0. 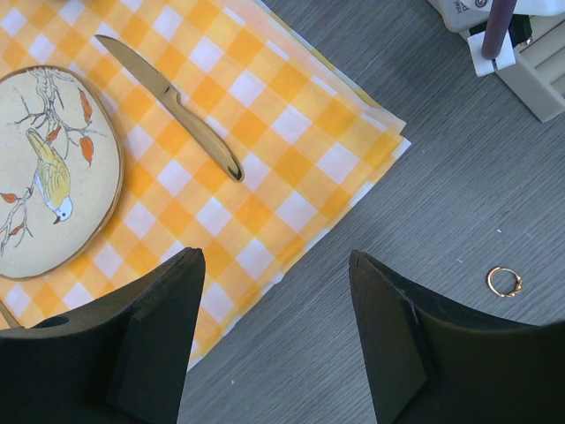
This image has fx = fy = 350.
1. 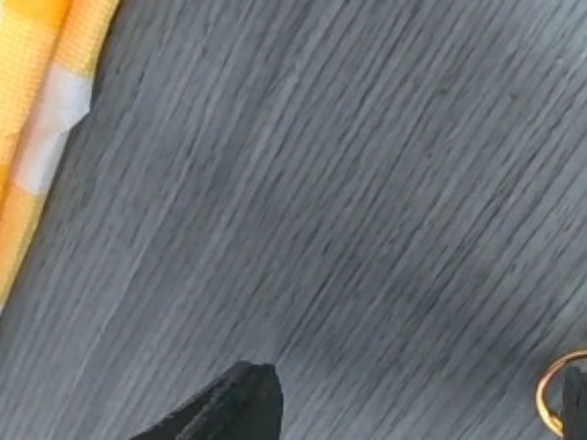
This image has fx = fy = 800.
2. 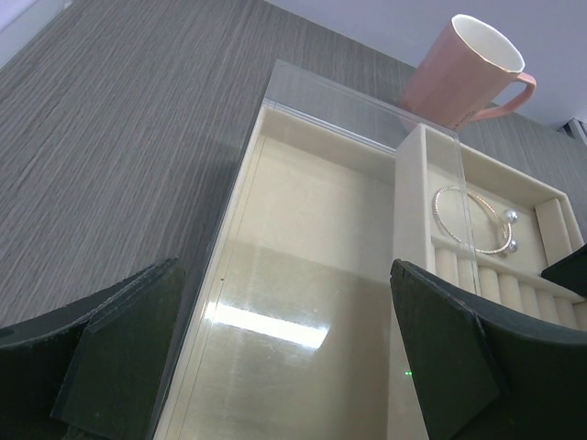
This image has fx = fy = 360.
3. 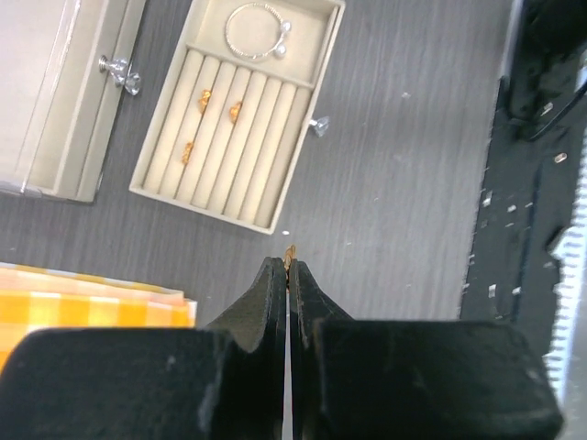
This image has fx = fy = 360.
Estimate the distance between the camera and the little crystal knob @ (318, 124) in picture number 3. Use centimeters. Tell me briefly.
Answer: Somewhere near 34.0 cm.
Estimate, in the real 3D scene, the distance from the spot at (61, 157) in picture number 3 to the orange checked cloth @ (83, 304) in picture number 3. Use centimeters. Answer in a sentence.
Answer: They're about 13.9 cm apart.
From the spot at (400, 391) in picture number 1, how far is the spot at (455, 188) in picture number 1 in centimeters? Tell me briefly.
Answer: Estimated: 4.3 cm.
